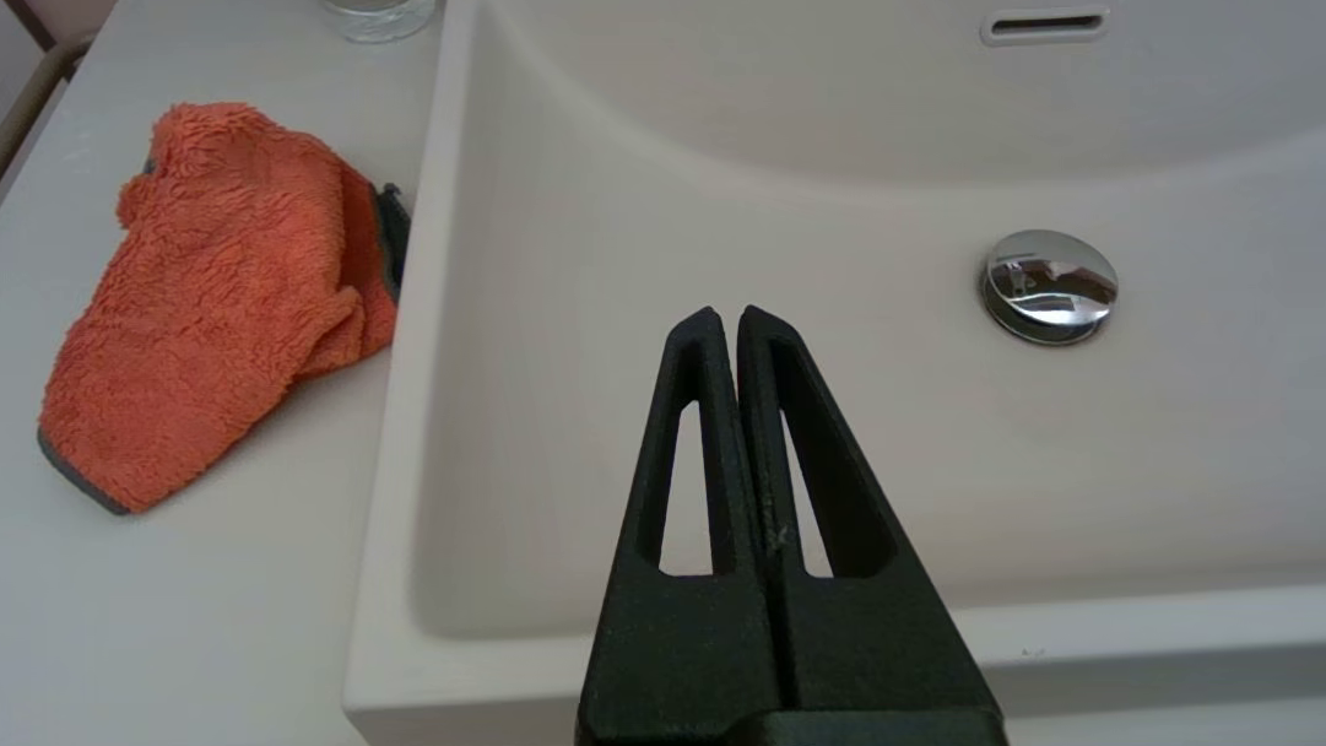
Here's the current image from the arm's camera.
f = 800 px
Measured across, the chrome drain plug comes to 7 cm.
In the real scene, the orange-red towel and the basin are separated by 28 cm, point to point.
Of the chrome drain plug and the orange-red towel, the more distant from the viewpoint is the chrome drain plug.
